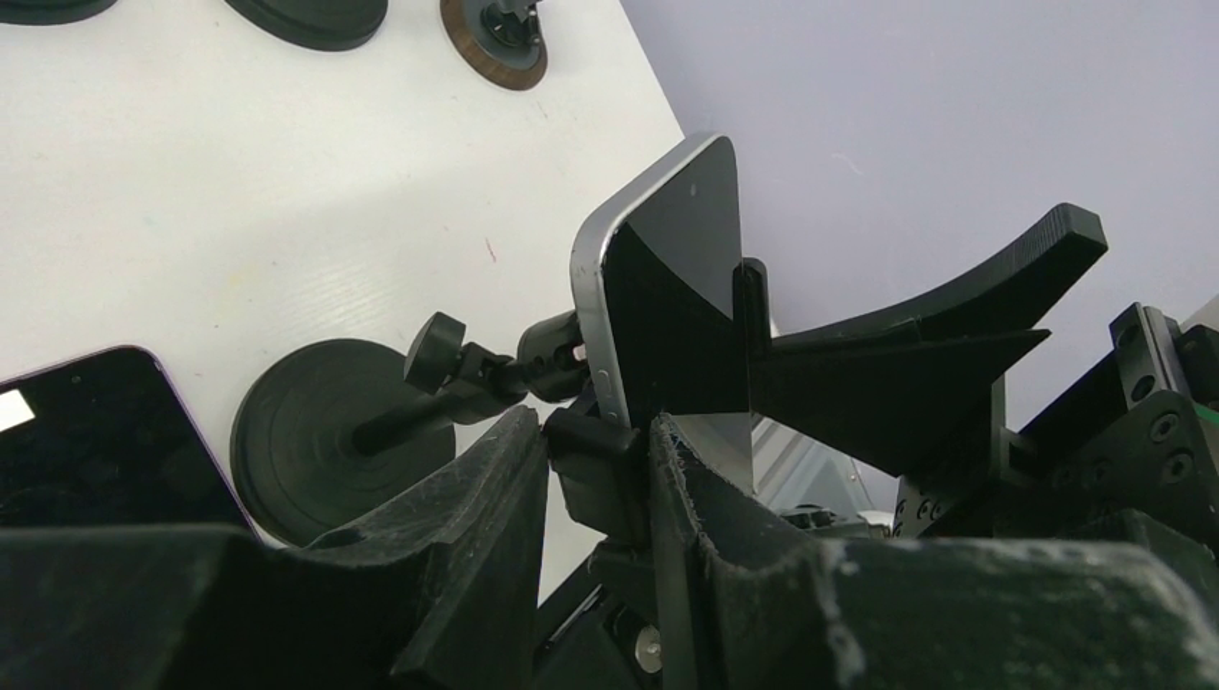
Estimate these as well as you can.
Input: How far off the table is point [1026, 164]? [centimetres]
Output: 25.4
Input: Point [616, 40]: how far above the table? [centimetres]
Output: 0.0
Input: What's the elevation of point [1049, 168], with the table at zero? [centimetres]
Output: 26.8
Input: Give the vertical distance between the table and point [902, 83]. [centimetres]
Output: 19.2
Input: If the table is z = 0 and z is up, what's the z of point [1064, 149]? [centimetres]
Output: 28.2
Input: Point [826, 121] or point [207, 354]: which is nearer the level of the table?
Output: point [207, 354]
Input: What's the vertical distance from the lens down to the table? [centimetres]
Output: 33.6
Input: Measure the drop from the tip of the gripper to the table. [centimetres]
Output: 22.6
